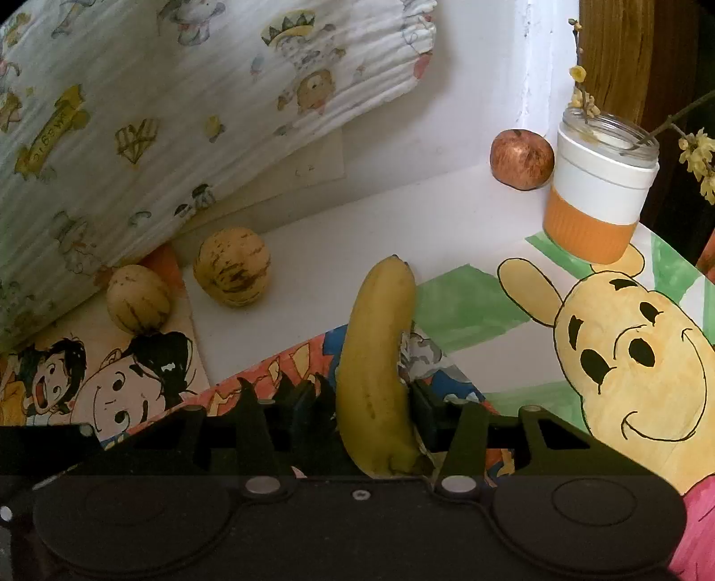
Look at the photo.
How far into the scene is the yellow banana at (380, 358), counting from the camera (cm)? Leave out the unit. 15.2
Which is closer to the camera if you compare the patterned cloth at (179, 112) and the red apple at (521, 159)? patterned cloth
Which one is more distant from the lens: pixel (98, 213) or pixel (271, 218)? pixel (271, 218)
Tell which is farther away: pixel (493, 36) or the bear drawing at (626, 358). pixel (493, 36)
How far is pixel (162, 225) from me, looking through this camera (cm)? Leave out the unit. 21.1
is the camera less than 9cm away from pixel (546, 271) No
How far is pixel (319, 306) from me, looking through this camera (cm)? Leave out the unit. 21.6
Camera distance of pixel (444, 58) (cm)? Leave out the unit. 23.1
